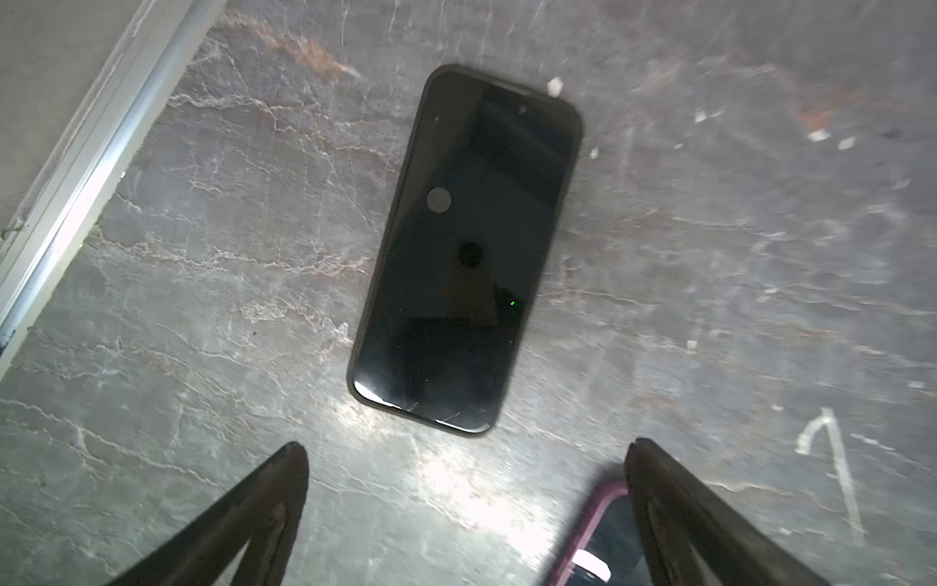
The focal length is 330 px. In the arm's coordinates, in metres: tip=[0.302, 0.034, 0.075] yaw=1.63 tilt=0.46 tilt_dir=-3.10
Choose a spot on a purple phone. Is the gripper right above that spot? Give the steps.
Purple phone: at (603, 554)
Going straight down, the gripper lands at: (464, 393)
Error right in the image ≈ 0.068 m
Error up in the image ≈ -0.076 m
Image right, in the arm's axes = (cos(yaw), sin(yaw)) = (cos(1.63), sin(1.63)) = (-0.059, 0.998)
Image up, in the arm's axes = (-sin(yaw), cos(yaw)) = (-0.998, -0.059)
Move = error right · image right + error up · image up = 0.068 · (-0.059, 0.998) + (-0.076) · (-0.998, -0.059) = (0.072, 0.072) m
Target = tip + move = (0.302, 0.034) + (0.072, 0.072) = (0.374, 0.106) m
Distance to move = √(0.072² + 0.072²) = 0.102 m
Lined up (within 0.02 m)? 0.102 ≥ 0.02, so no
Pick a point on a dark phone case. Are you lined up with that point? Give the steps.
Dark phone case: at (454, 68)
Going straight down, the gripper lands at: (464, 393)
Error right in the image ≈ -0.003 m
Error up in the image ≈ 0.144 m
Image right, in the arm's axes = (cos(yaw), sin(yaw)) = (cos(1.63), sin(1.63)) = (-0.059, 0.998)
Image up, in the arm's axes = (-sin(yaw), cos(yaw)) = (-0.998, -0.059)
Move = error right · image right + error up · image up = -0.003 · (-0.059, 0.998) + 0.144 · (-0.998, -0.059) = (-0.144, -0.011) m
Target = tip + move = (0.302, 0.034) + (-0.144, -0.011) = (0.158, 0.023) m
Distance to move = √((-0.144)² + (-0.011)²) = 0.144 m
Lined up (within 0.02 m)? 0.144 ≥ 0.02, so no
